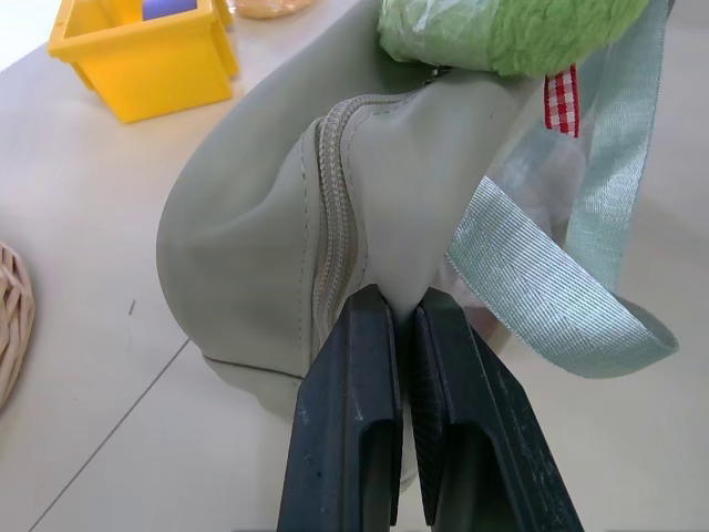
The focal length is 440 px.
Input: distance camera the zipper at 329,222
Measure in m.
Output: 0.099 m
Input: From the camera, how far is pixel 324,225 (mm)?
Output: 100 mm
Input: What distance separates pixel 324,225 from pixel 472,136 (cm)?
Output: 3.7 cm
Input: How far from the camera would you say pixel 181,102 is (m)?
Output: 0.369 m
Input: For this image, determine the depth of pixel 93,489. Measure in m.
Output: 0.218 m
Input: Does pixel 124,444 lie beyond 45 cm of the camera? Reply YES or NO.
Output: NO
